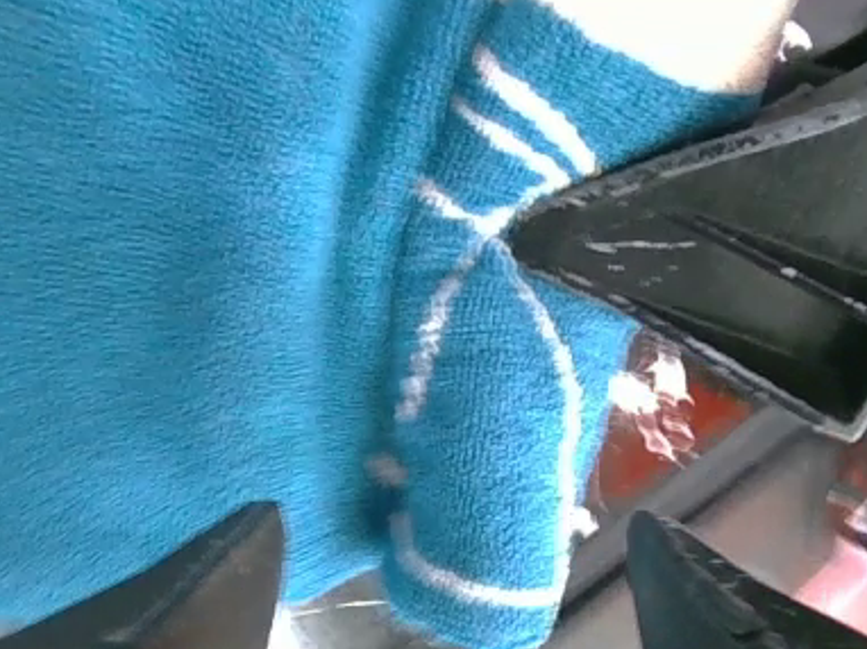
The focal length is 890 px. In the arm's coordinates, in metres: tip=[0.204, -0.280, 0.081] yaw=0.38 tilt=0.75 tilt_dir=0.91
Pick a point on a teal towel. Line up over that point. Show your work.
Teal towel: at (30, 200)
Going straight down, the gripper lands at: (311, 419)
Error right in the picture ≈ -0.042 m
Error up in the picture ≈ 0.051 m
Picture right, in the arm's axes = (cos(yaw), sin(yaw)) = (cos(0.38), sin(0.38)) = (0.929, 0.371)
Picture up, in the arm's axes = (-sin(yaw), cos(yaw)) = (-0.371, 0.929)
Move = error right × picture right + error up × picture up = -0.042 × (0.929, 0.371) + 0.051 × (-0.371, 0.929) = (-0.058, 0.032) m
Target = tip + move = (0.204, -0.280) + (-0.058, 0.032) = (0.146, -0.248) m
Length of the move = √((-0.058)² + 0.032²) = 0.066 m
Lined up before moving (within 0.02 m)? 0.066 ≥ 0.02, so no
